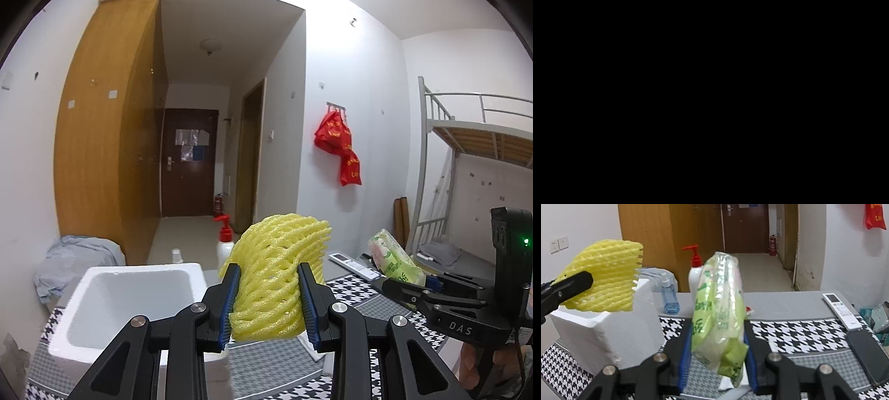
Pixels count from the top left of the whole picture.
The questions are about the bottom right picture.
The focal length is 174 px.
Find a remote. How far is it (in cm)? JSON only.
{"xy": [840, 310], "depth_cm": 38.9}
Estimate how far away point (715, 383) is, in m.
0.278
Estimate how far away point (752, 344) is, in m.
0.089
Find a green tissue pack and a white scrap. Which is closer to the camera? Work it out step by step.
Green tissue pack: pixel (719, 310), depth ~ 10.4 cm
White scrap: pixel (730, 395), depth ~ 24.0 cm
Compare the depths: 10.4 < 24.0
Closer to the camera: green tissue pack
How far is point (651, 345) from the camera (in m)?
0.335
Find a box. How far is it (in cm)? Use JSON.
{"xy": [608, 336], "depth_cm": 21.4}
